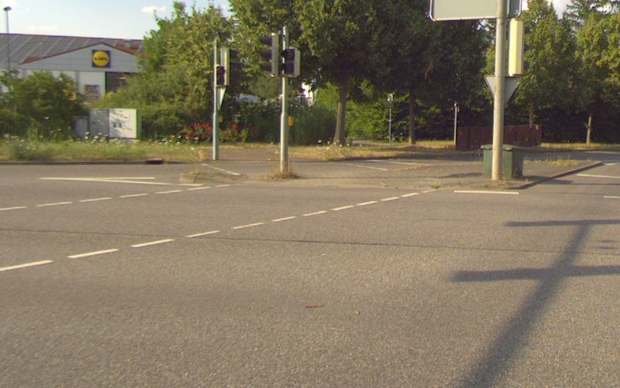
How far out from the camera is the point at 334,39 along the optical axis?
69.9 feet

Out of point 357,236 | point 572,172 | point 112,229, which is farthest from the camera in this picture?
point 572,172

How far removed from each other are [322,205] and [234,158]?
10.7 m

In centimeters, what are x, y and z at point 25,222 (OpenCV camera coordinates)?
(-353, 32, 930)

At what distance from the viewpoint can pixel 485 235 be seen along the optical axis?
802cm

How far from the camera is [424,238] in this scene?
25.9 ft

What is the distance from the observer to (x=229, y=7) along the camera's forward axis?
24858 millimetres

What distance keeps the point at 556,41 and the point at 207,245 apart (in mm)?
29503

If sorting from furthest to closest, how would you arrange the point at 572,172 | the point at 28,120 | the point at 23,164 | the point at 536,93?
the point at 536,93
the point at 28,120
the point at 23,164
the point at 572,172

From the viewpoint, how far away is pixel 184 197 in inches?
466

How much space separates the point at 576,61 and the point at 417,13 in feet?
51.3

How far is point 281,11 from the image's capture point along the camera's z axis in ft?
71.0

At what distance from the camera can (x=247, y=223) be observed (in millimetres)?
9195

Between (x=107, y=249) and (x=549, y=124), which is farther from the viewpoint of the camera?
(x=549, y=124)

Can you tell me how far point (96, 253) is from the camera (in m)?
7.29

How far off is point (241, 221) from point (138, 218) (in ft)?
4.65

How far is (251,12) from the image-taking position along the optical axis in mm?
21764

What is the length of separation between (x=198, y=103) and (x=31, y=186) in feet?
52.2

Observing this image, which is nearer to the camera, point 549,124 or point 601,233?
point 601,233

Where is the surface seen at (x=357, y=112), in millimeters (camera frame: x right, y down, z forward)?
(2931, -4782, 40743)

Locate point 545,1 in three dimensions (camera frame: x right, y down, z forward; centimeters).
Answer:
(1204, -952, 3218)

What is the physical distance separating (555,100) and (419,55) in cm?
1304

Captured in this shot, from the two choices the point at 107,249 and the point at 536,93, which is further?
the point at 536,93
